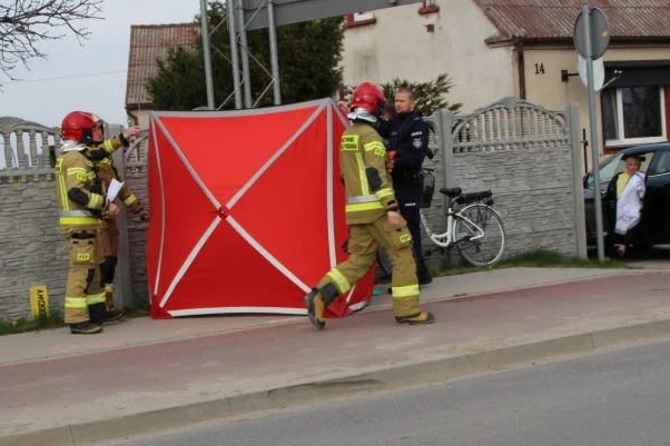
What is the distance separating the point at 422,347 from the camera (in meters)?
9.81

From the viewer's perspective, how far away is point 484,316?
11.3 meters

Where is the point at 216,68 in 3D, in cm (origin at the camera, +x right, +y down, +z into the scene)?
(-263, -344, 2843)

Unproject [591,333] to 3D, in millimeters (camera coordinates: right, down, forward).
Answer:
(2049, 880, 9995)

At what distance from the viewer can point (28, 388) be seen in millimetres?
9271

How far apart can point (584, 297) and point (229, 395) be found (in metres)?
4.78

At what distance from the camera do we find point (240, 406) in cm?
850

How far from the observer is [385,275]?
1407cm

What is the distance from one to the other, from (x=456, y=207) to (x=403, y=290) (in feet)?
12.8

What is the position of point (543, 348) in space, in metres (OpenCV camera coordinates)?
(1.62, 0.98, 9.74)

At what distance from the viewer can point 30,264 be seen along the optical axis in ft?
40.7

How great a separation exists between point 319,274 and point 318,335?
3.17ft

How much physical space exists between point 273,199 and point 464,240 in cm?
366

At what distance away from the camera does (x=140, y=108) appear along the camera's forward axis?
154 ft

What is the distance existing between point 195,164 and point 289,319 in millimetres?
1703

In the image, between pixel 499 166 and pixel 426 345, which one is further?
pixel 499 166

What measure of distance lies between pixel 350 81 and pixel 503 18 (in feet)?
23.0

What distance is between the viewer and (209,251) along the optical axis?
11.8 m

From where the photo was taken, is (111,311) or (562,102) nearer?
(111,311)

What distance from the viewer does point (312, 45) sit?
2920 cm

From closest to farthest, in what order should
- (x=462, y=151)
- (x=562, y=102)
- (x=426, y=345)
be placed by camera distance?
1. (x=426, y=345)
2. (x=462, y=151)
3. (x=562, y=102)

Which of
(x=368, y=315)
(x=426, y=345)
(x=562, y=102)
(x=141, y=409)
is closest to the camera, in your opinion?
(x=141, y=409)

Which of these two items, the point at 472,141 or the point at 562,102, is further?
the point at 562,102
